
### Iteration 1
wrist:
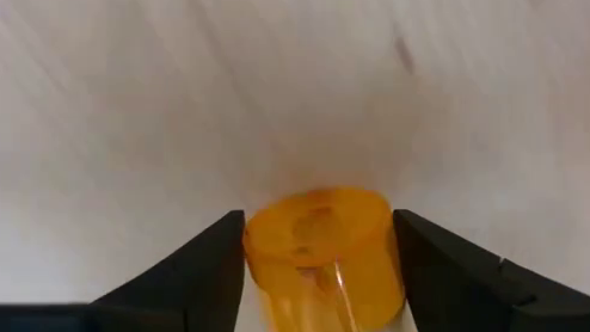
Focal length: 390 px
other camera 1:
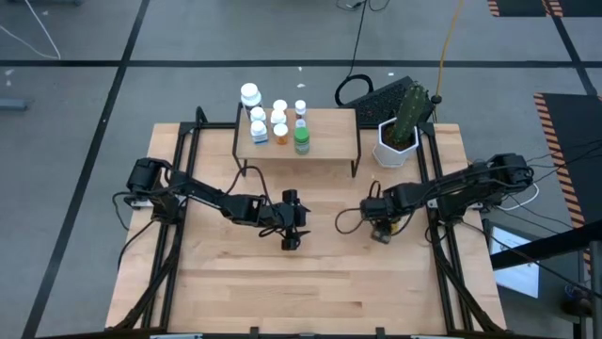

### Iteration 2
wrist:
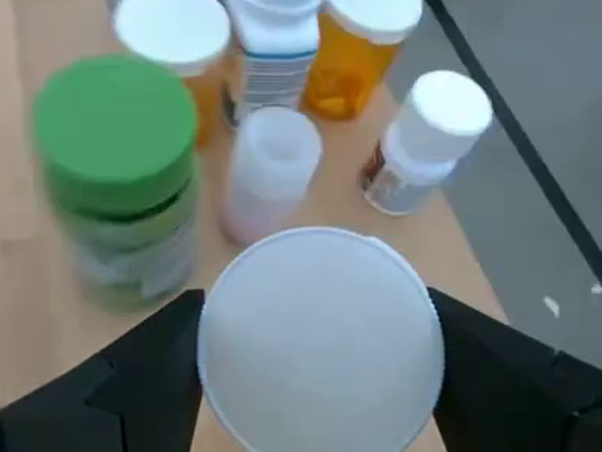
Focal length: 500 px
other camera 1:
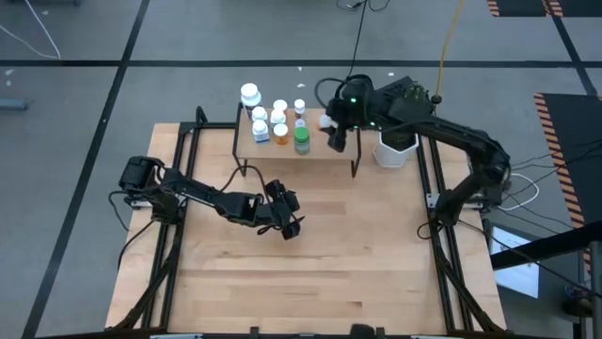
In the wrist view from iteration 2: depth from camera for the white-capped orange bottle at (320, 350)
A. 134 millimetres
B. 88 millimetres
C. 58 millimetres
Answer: B. 88 millimetres
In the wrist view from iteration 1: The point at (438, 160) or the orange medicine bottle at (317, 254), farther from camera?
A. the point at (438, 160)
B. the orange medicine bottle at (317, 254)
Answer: A. the point at (438, 160)
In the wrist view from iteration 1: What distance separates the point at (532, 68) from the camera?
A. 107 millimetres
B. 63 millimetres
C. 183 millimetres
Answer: A. 107 millimetres
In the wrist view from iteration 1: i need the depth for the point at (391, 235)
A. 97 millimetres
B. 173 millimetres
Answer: A. 97 millimetres
